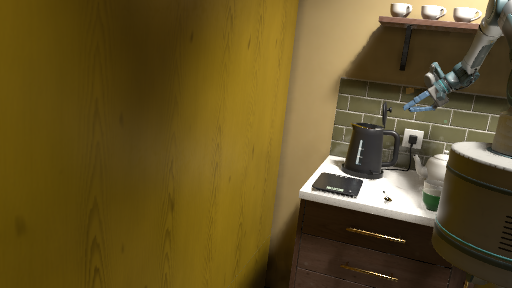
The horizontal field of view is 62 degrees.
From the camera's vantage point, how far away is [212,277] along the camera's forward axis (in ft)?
5.192

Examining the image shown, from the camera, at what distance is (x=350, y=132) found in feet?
6.816

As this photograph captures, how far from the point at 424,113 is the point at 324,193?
72.3 cm

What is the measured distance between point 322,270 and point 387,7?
1182 mm

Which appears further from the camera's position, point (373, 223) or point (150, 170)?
point (373, 223)

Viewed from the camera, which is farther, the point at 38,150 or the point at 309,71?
the point at 309,71

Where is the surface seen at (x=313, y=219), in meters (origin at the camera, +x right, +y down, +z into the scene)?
(0.215, 0.283, 1.608)

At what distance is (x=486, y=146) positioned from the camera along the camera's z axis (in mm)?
1111

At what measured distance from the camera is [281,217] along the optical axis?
2287 mm

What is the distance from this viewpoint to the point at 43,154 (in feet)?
2.348

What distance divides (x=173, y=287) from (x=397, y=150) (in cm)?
106.6

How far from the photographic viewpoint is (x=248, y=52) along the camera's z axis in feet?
5.034

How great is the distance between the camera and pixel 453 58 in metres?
1.875

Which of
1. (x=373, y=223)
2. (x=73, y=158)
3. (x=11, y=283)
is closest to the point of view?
(x=11, y=283)

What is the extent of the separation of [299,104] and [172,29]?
3.910ft

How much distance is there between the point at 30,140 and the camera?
68.5 centimetres

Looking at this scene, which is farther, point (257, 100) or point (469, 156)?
point (257, 100)

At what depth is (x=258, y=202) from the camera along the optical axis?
6.529 ft

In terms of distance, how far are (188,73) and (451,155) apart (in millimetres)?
697

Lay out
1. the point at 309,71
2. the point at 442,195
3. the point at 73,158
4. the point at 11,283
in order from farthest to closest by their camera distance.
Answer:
1. the point at 309,71
2. the point at 442,195
3. the point at 73,158
4. the point at 11,283

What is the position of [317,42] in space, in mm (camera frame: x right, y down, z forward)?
(295, -487, 2057)

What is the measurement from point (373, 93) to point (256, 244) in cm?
91.1

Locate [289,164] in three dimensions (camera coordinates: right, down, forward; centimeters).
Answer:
(17.3, 10.6, 221.7)
